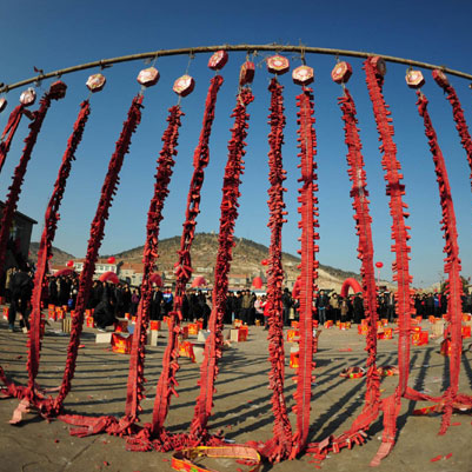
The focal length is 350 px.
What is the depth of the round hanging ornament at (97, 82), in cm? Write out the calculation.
Endpoints: (85, 83), (105, 83)
Physical span ≈ 27.3 cm
Span in the image = 105 − 85 = 20 px
Distance from the camera = focal length × physical span ÷ span in the image = 350 × 27.3 ÷ 20 = 477.8 cm
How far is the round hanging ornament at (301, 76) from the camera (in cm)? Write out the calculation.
Endpoints: (291, 75), (314, 75)
Physical span ≈ 24.0 cm
Span in the image = 314 − 291 = 23 px
Distance from the camera = focal length × physical span ÷ span in the image = 350 × 24.0 ÷ 23 = 365.2 cm
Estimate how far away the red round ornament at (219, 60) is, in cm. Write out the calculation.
Endpoints: (218, 50), (218, 70)
Physical span ≈ 23.6 cm
Span in the image = 70 − 50 = 20 px
Distance from the camera = focal length × physical span ÷ span in the image = 350 × 23.6 ÷ 20 = 413.0 cm
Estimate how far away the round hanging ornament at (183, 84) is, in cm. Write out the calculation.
Endpoints: (184, 74), (184, 97)
Physical span ≈ 26.3 cm
Span in the image = 97 − 74 = 23 px
Distance from the camera = focal length × physical span ÷ span in the image = 350 × 26.3 ÷ 23 = 400.2 cm
